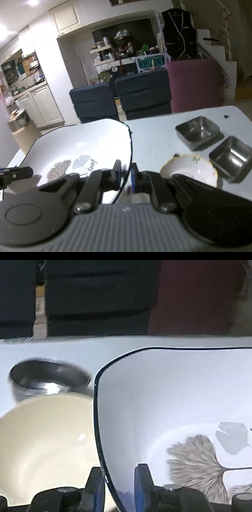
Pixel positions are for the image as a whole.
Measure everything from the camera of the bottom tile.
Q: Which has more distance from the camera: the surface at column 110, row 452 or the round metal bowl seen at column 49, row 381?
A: round metal bowl seen at column 49, row 381
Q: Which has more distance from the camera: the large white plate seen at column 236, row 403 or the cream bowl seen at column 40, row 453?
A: cream bowl
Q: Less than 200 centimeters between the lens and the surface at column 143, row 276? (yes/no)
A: Yes
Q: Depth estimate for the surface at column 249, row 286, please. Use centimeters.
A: 236.5
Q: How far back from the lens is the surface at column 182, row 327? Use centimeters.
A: 212.4
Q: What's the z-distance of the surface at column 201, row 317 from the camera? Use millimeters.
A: 2151
